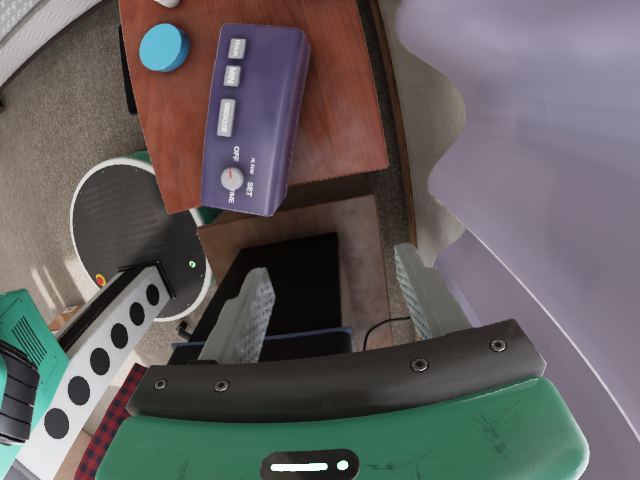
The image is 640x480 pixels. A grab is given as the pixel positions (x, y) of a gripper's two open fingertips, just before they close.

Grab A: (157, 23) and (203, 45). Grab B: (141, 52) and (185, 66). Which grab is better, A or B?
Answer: B

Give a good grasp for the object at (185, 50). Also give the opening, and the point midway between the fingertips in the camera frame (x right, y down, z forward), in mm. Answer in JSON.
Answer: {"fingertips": [[155, 77], [180, 20]], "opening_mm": 89, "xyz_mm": [-212, -266, 329]}

